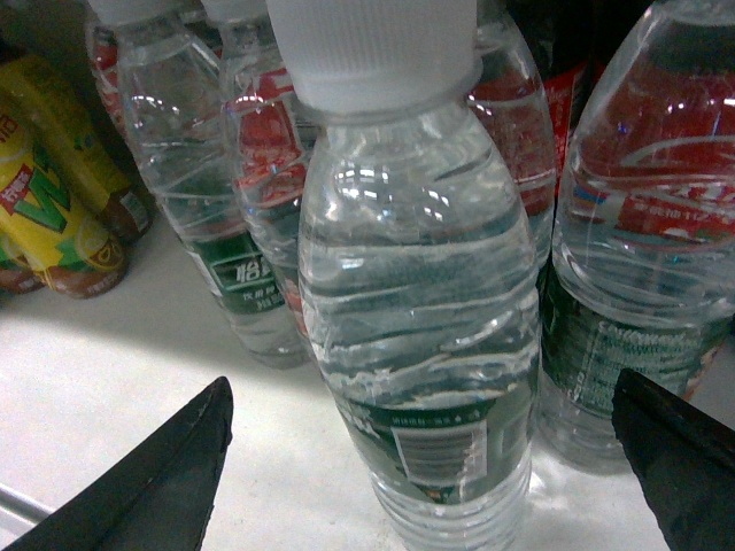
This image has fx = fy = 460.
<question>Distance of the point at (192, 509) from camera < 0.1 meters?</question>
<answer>Yes.</answer>
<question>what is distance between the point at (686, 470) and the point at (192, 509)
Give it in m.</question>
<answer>0.087</answer>
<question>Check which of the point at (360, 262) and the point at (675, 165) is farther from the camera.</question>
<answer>point at (675, 165)</answer>
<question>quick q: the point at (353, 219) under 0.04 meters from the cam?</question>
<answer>No.</answer>
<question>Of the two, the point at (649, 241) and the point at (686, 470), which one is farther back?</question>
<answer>point at (649, 241)</answer>
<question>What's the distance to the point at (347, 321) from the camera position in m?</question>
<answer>0.094</answer>
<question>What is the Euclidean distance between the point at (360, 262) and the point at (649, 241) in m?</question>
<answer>0.089</answer>
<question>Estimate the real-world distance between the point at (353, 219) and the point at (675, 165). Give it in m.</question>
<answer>0.088</answer>
